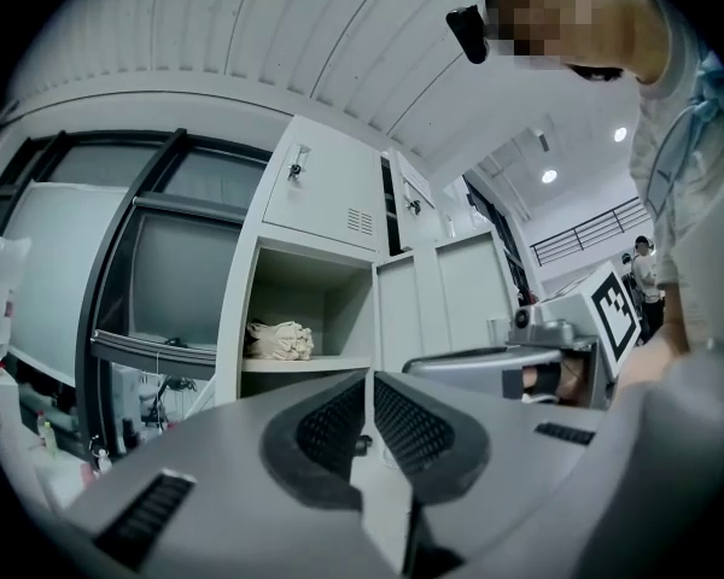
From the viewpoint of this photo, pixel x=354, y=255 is 373 millimeters away.
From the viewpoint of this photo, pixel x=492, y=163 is 2741 millimeters away.
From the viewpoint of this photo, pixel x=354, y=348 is 464 millimeters away.
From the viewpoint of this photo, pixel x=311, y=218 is 346 millimeters away.
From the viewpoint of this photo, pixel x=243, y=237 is 273 millimeters away.
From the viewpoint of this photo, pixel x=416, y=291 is 324 millimeters away.
